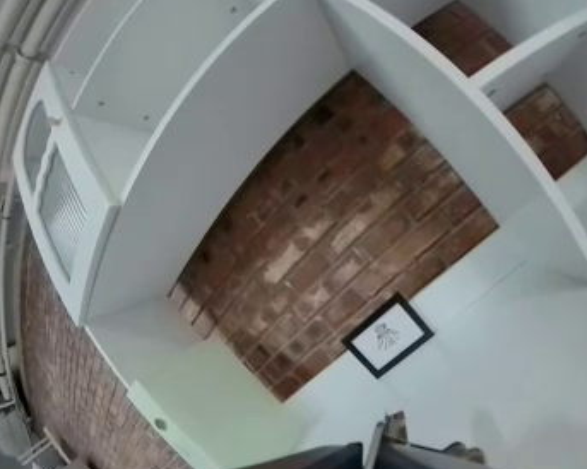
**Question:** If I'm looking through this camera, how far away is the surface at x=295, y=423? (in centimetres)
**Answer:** approximately 52.9 cm

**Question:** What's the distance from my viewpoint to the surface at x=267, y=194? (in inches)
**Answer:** approximately 26.1 in

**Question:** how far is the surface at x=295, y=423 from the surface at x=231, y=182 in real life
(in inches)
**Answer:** approximately 22.6 in

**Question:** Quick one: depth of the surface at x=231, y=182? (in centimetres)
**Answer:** approximately 58.3 cm

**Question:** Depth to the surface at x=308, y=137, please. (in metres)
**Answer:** approximately 0.624 m

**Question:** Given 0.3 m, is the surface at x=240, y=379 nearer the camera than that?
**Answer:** no

